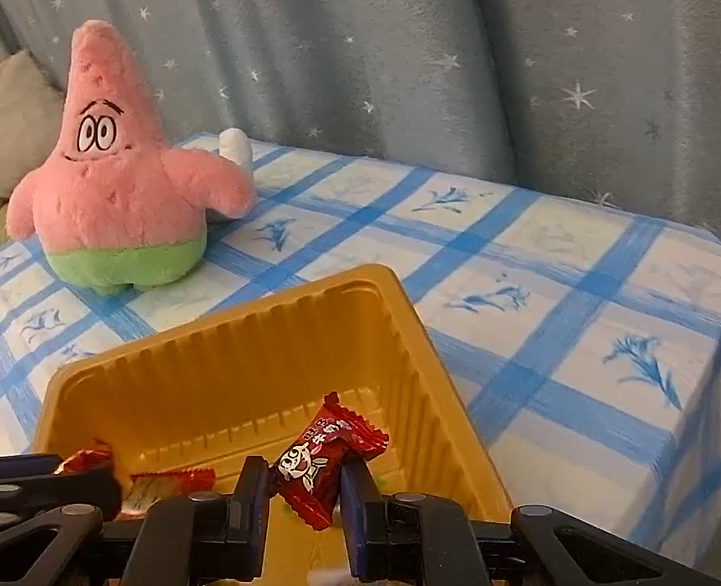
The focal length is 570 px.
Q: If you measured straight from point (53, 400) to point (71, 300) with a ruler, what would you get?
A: 26.3 centimetres.
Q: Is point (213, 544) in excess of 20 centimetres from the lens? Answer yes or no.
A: No.
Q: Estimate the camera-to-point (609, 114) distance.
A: 48.6 centimetres.
